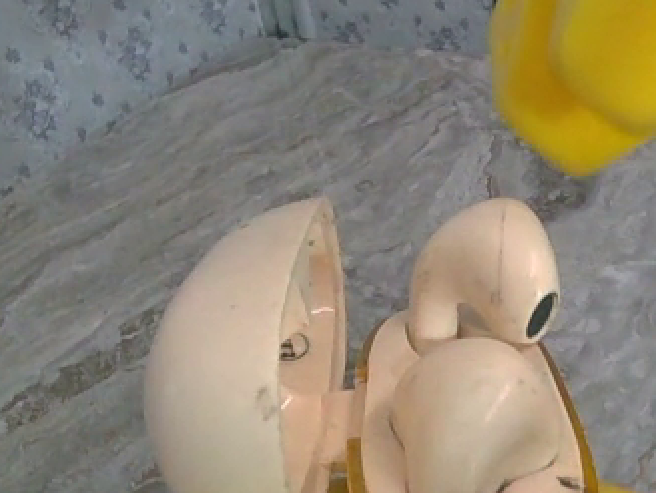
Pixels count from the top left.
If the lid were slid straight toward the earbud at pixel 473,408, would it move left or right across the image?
right
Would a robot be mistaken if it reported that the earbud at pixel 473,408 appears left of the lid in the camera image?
yes
